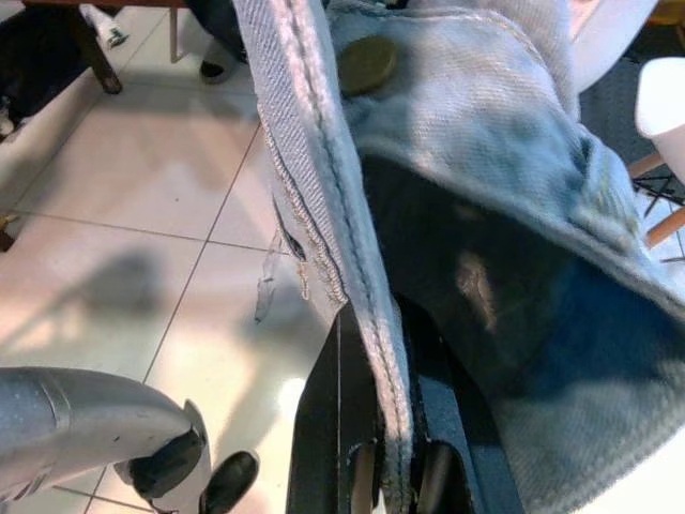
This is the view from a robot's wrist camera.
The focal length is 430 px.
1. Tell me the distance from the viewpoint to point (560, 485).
roughly 3.5 inches
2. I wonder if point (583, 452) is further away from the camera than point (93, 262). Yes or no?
no
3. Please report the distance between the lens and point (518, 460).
roughly 3.8 inches
